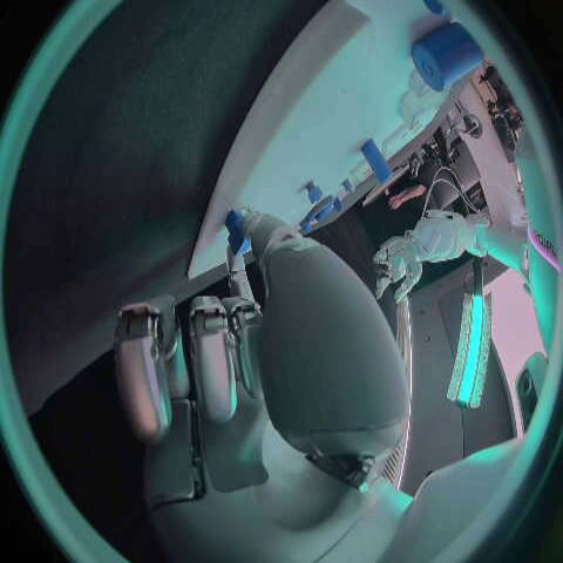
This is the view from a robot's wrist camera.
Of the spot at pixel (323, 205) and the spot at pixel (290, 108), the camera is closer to the spot at pixel (290, 108).
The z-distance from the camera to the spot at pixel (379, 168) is 4.7 in.
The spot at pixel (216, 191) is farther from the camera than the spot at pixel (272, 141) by 1.1 in.
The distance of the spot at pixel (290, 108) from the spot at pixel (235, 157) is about 1.5 in.
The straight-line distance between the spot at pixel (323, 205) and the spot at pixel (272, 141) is 8.7 in.
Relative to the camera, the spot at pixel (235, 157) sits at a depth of 3.1 in.
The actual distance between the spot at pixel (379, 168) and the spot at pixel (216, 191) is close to 5.8 in.
